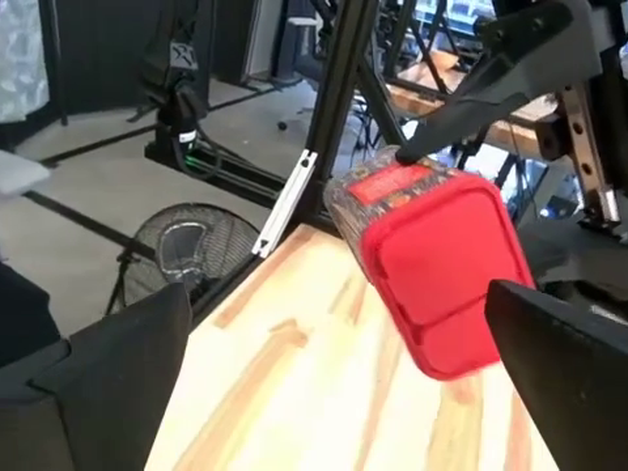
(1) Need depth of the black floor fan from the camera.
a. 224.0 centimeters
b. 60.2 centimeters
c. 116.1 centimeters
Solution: c.
